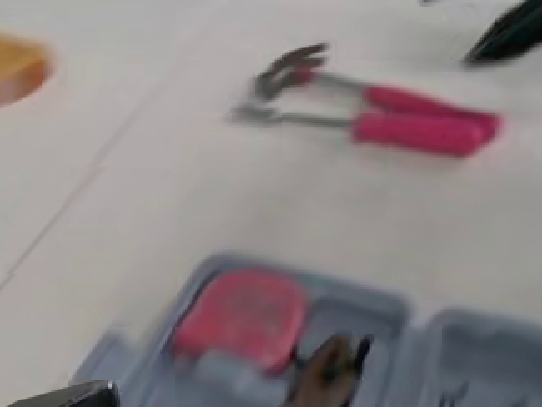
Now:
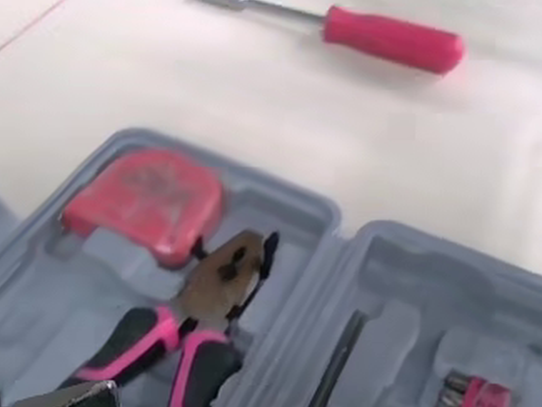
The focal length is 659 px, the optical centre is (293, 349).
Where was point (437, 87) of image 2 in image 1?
[464, 168]
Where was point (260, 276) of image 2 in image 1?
[356, 374]
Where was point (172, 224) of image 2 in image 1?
[268, 337]
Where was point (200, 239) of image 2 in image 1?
[295, 347]
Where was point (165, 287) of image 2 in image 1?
[276, 396]
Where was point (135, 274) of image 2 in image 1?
[248, 387]
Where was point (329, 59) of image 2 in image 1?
[365, 158]
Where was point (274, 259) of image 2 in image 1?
[365, 357]
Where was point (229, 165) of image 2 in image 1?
[307, 277]
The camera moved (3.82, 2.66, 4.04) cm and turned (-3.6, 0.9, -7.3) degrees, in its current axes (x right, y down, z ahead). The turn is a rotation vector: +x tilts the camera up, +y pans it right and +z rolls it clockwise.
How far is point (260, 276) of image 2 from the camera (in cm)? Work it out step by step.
Match in image 1: (356, 374)
Lens distortion: small
Without the rotation = (356, 374) rotated by (3.6, -0.9, 7.3) degrees = (345, 340)
Disparity in x = 345 - 260 = 85 px
Pixels from centre = 345 - 293 = 52 px
Depth = (focal length · move right - pixels from centre · move ahead) / disparity = (659 · 3.82 - 52 · 4.04) / 85 = (2517.38 - 210.08) / 85 = 2307.3 / 85 = 27.1 cm
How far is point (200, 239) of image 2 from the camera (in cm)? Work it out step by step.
Match in image 1: (295, 347)
Lens distortion: small
Without the rotation = (295, 347) rotated by (3.6, -0.9, 7.3) degrees = (288, 305)
Disparity in x = 288 - 200 = 88 px
Pixels from centre = 288 - 293 = -5 px
Depth = (focal length · move right - pixels from centre · move ahead) / disparity = (659 · 3.82 - (-5) · 4.04) / 88 = (2517.38 - (-20.2)) / 88 = 2537.58 / 88 = 28.8 cm
